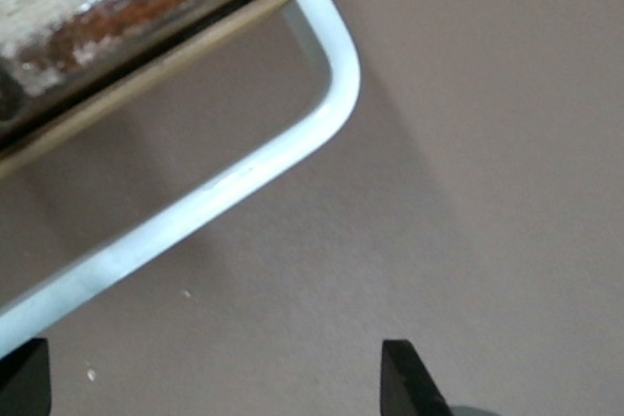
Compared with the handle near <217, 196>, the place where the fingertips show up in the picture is lower.
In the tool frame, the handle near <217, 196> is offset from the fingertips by 0.3 centimetres to the right, 5.5 centimetres up and 2.4 centimetres back.
